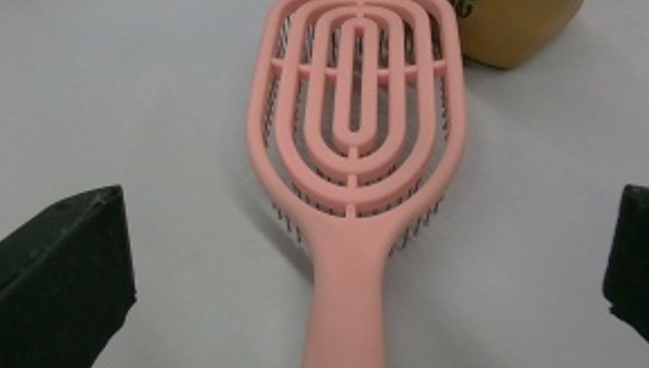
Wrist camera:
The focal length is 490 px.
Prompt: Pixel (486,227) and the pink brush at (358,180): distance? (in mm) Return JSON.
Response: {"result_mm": 53}

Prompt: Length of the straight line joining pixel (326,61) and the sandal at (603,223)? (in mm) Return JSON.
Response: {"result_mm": null}

